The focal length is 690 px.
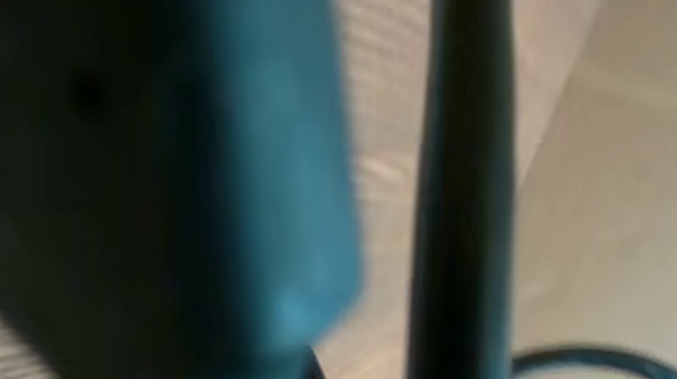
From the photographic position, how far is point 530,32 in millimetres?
618

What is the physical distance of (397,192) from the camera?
0.477 metres

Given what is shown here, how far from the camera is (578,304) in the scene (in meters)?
0.863

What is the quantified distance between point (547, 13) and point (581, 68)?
256 mm

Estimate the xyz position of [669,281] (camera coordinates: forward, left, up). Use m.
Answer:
(0.822, -0.403, -0.112)

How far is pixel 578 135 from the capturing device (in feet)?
2.858

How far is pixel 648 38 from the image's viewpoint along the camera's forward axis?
2.759 ft

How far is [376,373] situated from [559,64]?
41.3 cm

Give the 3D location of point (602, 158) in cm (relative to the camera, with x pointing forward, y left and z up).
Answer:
(86.0, -32.9, 3.7)

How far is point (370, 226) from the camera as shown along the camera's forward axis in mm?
456

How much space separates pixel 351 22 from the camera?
12.91 inches

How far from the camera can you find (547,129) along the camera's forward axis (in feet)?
2.907

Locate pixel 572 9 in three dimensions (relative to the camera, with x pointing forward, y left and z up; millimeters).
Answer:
(724, -242, 185)

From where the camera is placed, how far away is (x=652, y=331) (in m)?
0.827
